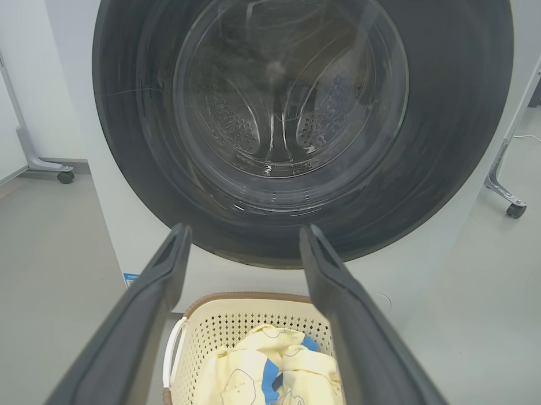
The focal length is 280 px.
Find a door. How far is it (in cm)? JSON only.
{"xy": [452, 105], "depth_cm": 31.9}
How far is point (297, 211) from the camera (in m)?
0.434
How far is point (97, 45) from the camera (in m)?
0.322
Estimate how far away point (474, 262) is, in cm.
77.4
